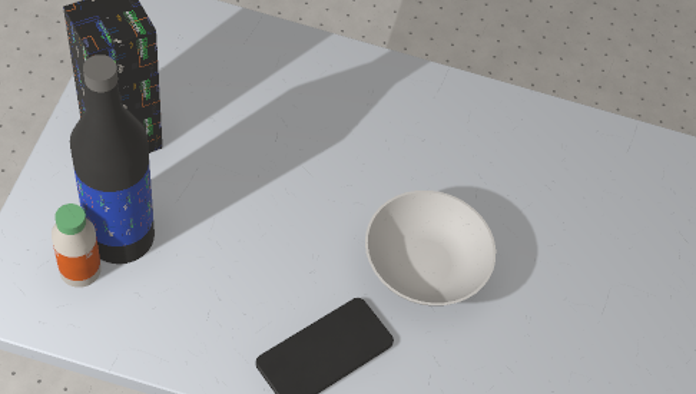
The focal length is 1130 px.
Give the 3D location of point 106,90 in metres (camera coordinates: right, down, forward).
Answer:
(-0.221, -0.097, 1.036)

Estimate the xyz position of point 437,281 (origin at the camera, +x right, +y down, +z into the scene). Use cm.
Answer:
(10.2, 9.7, 129.0)

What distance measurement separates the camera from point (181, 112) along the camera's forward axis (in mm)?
1382

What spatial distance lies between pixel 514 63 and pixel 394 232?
113.4cm

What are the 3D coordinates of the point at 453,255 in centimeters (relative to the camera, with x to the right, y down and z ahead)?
(12.2, 6.8, 131.0)

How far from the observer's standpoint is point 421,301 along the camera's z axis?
1232 mm

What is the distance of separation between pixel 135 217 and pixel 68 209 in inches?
2.79

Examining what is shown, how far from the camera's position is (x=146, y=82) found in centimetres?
123.2

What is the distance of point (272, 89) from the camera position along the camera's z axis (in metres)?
1.42

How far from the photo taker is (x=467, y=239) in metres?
1.31

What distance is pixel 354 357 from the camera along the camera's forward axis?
122.4 cm

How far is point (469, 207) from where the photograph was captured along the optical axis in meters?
1.30

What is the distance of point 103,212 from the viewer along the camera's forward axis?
1.17 metres

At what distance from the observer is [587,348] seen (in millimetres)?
1269
